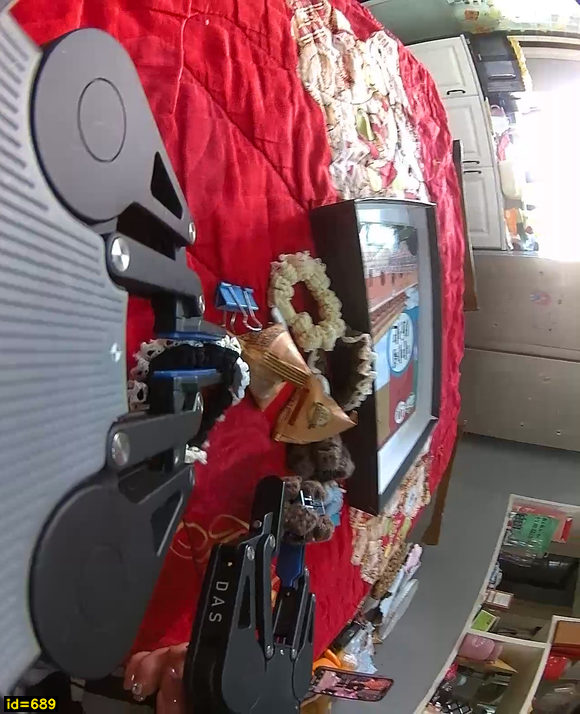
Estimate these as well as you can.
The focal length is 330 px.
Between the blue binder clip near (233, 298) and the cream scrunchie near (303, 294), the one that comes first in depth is the blue binder clip.
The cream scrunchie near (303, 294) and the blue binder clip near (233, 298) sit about 6.8 centimeters from each other.
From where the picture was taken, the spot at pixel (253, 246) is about 20.4 centimeters away.
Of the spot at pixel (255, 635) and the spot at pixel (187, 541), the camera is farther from the spot at pixel (187, 541).
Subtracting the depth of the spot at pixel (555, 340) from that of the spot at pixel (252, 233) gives -94.2 centimeters.
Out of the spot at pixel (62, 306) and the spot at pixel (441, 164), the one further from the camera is the spot at pixel (441, 164).
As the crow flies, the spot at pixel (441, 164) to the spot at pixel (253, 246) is 48.8 centimeters.
